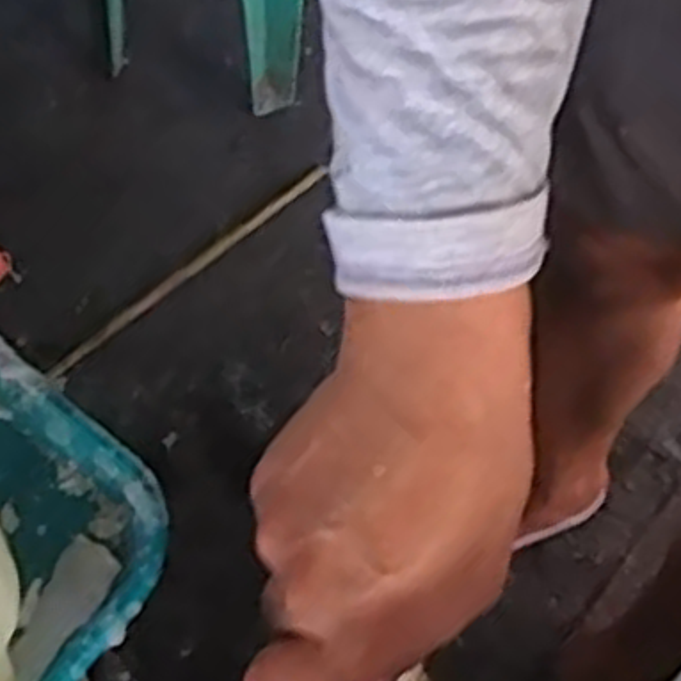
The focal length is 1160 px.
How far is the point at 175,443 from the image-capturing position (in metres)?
1.18

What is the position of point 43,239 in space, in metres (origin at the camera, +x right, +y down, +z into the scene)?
(-0.326, -0.111, 1.242)

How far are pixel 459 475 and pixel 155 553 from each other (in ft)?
0.37

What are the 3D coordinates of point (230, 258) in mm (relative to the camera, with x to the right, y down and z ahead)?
(-122, -90, 1264)

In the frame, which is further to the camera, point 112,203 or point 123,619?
point 112,203

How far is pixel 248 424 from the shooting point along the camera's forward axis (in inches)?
47.83

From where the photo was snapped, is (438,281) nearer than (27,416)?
Yes

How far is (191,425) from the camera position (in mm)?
1198

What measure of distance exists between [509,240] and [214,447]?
0.87 m

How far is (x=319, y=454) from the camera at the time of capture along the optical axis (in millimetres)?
384

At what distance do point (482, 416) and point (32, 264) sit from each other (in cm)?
94.2

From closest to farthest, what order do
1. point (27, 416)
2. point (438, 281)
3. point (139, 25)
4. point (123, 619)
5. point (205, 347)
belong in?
point (438, 281) < point (123, 619) < point (27, 416) < point (205, 347) < point (139, 25)

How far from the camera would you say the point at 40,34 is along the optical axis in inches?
58.02

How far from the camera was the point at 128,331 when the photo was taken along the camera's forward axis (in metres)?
1.22

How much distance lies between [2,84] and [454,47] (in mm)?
1229

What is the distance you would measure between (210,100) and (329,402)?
3.290 feet

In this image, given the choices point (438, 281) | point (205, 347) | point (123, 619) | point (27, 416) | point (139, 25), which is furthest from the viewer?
point (139, 25)

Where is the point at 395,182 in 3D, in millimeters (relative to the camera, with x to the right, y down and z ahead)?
(16, -48, 355)

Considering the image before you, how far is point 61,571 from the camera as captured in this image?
0.42m

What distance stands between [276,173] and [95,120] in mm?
219

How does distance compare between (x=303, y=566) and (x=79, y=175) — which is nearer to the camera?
(x=303, y=566)

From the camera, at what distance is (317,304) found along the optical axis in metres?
1.26

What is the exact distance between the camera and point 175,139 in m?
1.31
